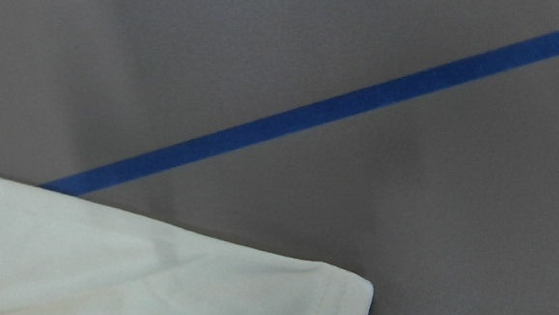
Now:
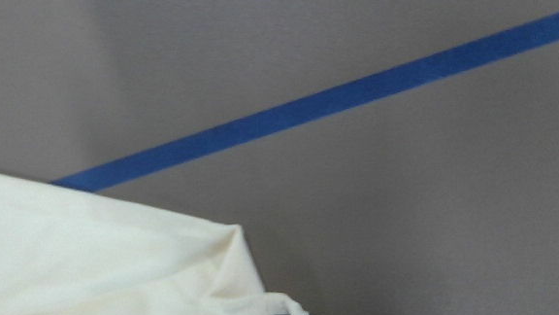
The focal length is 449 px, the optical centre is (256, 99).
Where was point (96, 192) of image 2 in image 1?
[82, 196]
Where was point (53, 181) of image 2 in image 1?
[43, 184]
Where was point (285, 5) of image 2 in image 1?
[262, 29]
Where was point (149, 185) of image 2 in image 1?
[132, 190]
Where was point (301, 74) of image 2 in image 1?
[274, 92]
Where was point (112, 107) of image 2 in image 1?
[100, 117]
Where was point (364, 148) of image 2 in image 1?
[330, 162]
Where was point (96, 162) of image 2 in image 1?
[83, 168]
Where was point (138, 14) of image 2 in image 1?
[128, 32]
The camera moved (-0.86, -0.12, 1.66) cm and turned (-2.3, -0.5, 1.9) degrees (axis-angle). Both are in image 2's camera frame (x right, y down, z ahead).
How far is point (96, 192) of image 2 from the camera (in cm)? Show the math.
Same point in image 1: (82, 196)
Lens distortion: small
With the camera's turn undone = (82, 196) rotated by (2.3, 0.5, -1.9) degrees = (91, 183)
Disparity in y = 183 - 192 = -9 px, too small to triangulate
Estimated depth ≈ 19.1 cm
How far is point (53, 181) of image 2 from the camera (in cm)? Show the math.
Same point in image 1: (43, 184)
Lens distortion: small
With the camera's turn undone = (43, 184) rotated by (2.3, 0.5, -1.9) degrees = (52, 172)
Disparity in y = 172 - 181 = -9 px, too small to triangulate
Estimated depth ≈ 19.3 cm
